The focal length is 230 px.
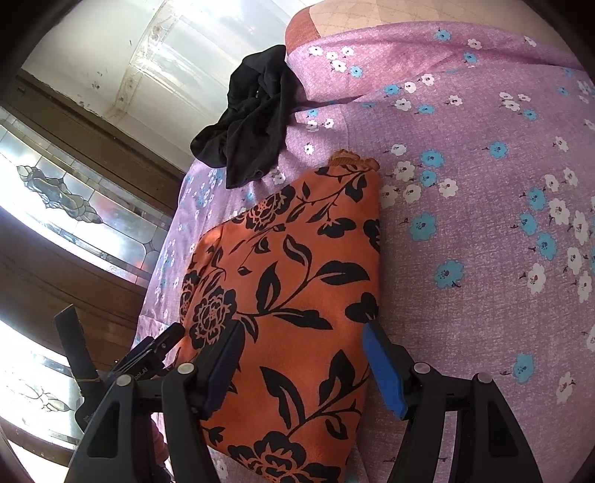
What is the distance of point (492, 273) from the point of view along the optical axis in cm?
11.9

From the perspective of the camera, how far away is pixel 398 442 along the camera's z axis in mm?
110

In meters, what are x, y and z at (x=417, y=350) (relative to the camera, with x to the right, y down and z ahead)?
(0.079, 0.061, 0.135)

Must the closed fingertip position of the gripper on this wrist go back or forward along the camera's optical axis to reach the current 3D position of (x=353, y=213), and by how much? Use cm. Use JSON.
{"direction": "forward", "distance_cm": 4.1}

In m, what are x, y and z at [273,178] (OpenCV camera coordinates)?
(-0.043, -0.130, 0.336)

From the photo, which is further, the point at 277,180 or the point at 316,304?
the point at 277,180

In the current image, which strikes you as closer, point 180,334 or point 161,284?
point 180,334

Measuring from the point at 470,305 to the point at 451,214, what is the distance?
0.251 feet

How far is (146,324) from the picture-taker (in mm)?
455

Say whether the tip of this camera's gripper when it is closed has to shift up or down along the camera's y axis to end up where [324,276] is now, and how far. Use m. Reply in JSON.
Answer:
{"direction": "up", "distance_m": 0.027}

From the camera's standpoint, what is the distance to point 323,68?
0.298 metres

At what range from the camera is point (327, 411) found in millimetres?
114

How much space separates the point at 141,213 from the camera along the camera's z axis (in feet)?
2.761

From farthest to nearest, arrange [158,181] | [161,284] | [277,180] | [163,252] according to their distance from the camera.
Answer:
[158,181], [163,252], [161,284], [277,180]

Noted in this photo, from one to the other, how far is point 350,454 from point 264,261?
169mm

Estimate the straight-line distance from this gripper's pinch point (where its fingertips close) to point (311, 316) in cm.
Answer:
1.7

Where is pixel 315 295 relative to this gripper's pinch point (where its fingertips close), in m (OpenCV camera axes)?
(0.008, -0.015, 0.019)

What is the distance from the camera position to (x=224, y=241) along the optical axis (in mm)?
271

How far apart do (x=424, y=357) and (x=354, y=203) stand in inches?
5.02

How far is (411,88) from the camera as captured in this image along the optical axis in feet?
0.711

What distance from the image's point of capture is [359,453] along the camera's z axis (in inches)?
4.69

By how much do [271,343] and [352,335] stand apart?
0.056m

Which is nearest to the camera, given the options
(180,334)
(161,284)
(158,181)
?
(180,334)

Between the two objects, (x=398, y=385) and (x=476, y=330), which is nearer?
(x=398, y=385)

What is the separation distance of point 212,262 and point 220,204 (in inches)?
7.72

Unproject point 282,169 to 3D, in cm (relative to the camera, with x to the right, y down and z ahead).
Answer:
(-2.9, -14.1, 33.0)

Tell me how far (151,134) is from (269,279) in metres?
1.168
